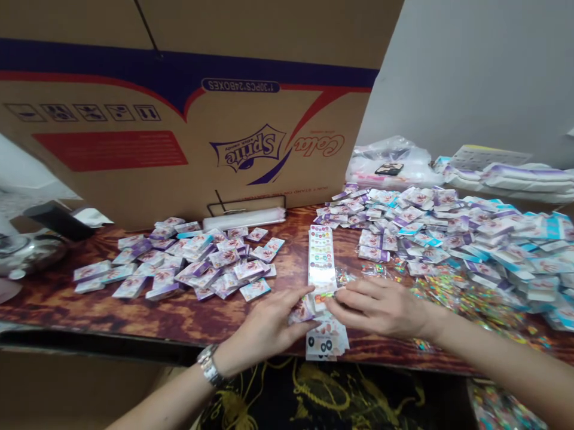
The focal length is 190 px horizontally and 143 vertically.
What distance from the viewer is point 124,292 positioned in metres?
0.444

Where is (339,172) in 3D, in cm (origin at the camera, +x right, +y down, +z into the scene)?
(17.4, -18.5, 60.6)

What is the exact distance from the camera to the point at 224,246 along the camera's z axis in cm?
46.4

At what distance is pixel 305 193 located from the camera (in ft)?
2.112

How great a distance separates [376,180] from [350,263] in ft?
1.327

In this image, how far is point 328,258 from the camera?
45.5 cm

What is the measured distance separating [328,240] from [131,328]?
0.484 m

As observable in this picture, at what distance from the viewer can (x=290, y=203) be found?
0.660 meters

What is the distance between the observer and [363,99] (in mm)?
428

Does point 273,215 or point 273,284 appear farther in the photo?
point 273,215

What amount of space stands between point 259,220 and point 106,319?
0.430 metres

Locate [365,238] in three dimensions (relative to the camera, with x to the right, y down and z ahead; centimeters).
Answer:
(23.9, 9.5, 55.2)

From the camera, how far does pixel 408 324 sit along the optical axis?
194 millimetres

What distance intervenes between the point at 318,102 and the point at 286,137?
0.116 m

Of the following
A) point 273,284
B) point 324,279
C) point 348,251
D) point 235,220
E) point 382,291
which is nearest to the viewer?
point 382,291

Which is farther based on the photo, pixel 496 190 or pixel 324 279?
pixel 496 190

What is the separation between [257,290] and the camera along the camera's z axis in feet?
1.395

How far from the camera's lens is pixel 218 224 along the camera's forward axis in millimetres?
582

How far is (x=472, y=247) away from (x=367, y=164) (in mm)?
479

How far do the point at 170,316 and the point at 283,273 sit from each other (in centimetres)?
25.6

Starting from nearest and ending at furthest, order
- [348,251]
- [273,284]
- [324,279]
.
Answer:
[324,279] → [273,284] → [348,251]

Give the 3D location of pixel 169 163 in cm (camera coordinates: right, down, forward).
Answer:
(-25.6, -15.0, 43.8)

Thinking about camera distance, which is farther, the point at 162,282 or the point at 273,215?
the point at 273,215
